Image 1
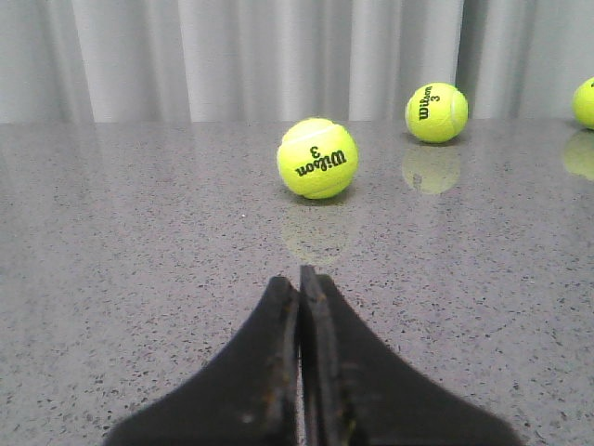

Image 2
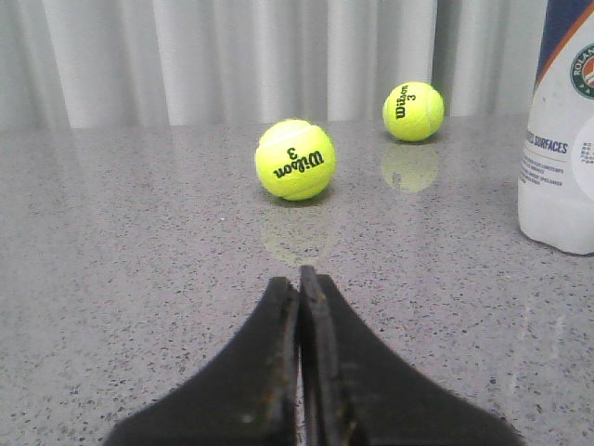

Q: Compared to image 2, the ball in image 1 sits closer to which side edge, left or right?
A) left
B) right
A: A)
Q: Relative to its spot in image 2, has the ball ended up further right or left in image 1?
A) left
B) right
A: A)
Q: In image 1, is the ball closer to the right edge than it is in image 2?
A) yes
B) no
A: B)
